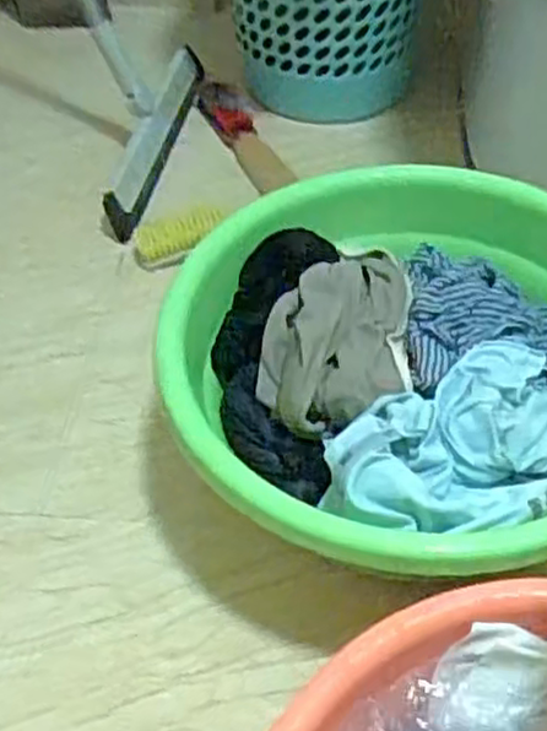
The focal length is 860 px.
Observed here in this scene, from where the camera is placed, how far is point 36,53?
110.1cm

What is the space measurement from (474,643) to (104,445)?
35.5cm

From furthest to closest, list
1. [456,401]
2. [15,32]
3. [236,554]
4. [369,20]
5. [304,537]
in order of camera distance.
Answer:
[15,32] → [369,20] → [236,554] → [456,401] → [304,537]

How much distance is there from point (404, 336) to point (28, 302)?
370 millimetres

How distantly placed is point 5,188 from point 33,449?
33.2cm

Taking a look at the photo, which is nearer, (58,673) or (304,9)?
(58,673)

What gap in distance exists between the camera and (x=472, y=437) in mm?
562

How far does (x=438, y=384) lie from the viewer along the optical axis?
0.58 metres

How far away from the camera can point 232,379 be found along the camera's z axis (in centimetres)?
62.9

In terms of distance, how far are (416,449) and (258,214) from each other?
232mm

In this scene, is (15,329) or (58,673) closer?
(58,673)

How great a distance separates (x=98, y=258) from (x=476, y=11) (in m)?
0.46

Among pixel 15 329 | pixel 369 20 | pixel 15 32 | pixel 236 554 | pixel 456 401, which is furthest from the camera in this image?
pixel 15 32

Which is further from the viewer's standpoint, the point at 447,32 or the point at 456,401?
the point at 447,32

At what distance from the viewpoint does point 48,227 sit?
34.68 inches

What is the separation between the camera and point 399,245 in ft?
2.38

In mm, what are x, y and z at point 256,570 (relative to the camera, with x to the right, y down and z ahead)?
(-12, 150, 626)

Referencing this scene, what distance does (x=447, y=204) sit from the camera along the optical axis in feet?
2.28

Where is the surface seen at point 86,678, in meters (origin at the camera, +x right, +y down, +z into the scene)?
(-0.123, 0.207, 0.573)

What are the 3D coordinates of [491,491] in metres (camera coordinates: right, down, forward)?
(0.147, 0.085, 0.566)

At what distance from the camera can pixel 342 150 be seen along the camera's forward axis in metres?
0.98

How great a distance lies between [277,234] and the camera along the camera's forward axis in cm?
67.0

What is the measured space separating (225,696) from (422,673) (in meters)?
0.15
